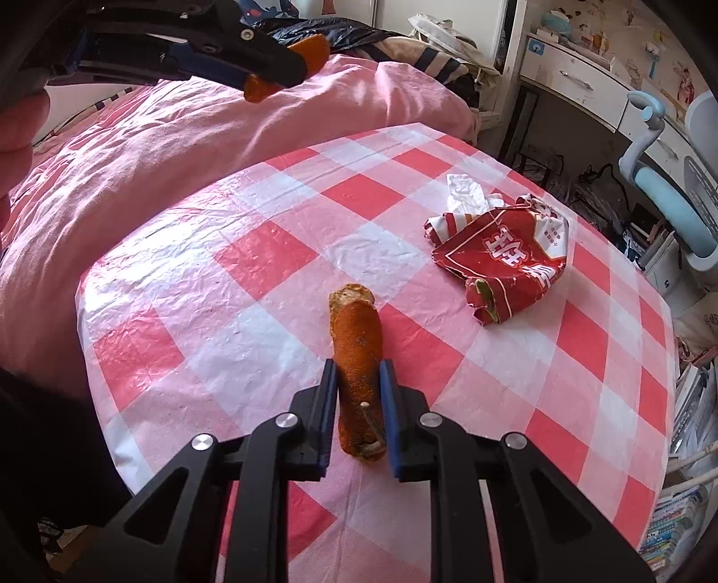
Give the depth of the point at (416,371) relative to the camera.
approx. 14.1 cm
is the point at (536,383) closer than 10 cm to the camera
no
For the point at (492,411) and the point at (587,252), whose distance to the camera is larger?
the point at (587,252)
